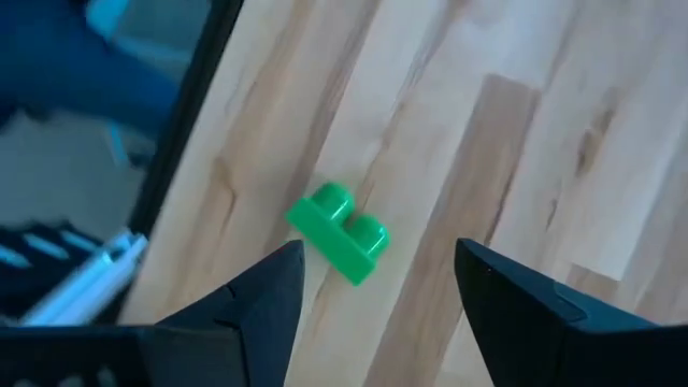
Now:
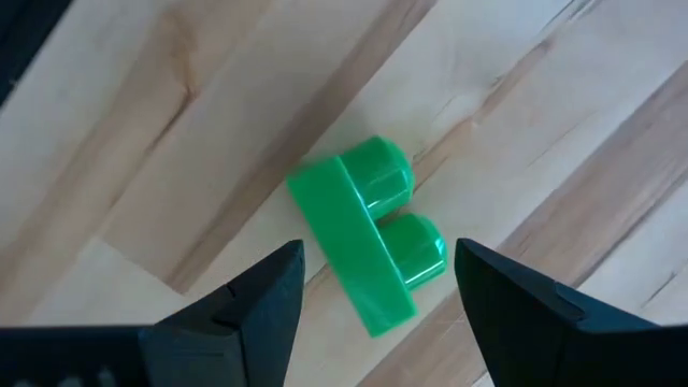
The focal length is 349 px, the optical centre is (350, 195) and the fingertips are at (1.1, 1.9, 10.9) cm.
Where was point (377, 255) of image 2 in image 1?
[344, 242]
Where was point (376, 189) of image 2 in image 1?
[332, 206]
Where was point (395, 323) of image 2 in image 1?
[365, 275]
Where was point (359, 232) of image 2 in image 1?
[329, 230]
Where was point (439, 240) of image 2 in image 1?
[380, 226]
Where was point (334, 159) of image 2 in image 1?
[305, 198]
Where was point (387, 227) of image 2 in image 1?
[349, 226]
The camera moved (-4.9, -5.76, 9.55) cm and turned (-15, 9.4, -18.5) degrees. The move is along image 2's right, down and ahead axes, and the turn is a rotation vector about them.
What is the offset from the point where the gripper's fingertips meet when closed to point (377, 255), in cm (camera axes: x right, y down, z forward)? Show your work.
Same point in image 1: (344, 242)
Lens distortion: small
Without the rotation = (344, 242) rotated by (15, -9.4, 18.5) degrees = (287, 138)
Parallax in y = 138 - 255 = -117 px
Pixels from centre = 138 - 195 = -57 px
Depth = (focal length × move down - pixels from centre × move ahead) / parallax = (349 × (-5.76) - (-57) × 9.55) / (-117) = (-2010.24 - (-544.35)) / (-117) = -1465.89 / (-117) = 12.5 cm
Right of the camera = (x - centre x) × depth / focal length = (377 - 350) × 12.5 / 349 = 1.0 cm
Down from the camera = (y - centre y) × depth / focal length = (255 - 195) × 12.5 / 349 = 2.1 cm
Offset = (right, down, depth) - fingertips = (1.0, 2.1, 12.5) - (1.1, 1.9, 10.9) = (-0.1, 0.2, 1.6) cm
Between the fingers? maybe
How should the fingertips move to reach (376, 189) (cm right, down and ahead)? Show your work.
Same point in image 1: (332, 206)
Lens distortion: small
Without the rotation = (332, 206) rotated by (15, -9.4, 18.5) degrees = (285, 97)
Parallax in y = 97 - 189 = -92 px
Pixels from centre = 97 - 195 = -98 px
Depth = (focal length × move down - pixels from centre × move ahead) / parallax = (349 × (-5.76) - (-98) × 9.55) / (-92) = (-2010.24 - (-935.9)) / (-92) = -1074.34 / (-92) = 11.7 cm
Right of the camera = (x - centre x) × depth / focal length = (376 - 350) × 11.7 / 349 = 0.9 cm
Down from the camera = (y - centre y) × depth / focal length = (189 - 195) × 11.7 / 349 = -0.2 cm
Offset = (right, down, depth) - fingertips = (0.9, -0.2, 11.7) - (1.1, 1.9, 10.9) = (-0.2, -2.1, 0.8) cm
Between the fingers? maybe
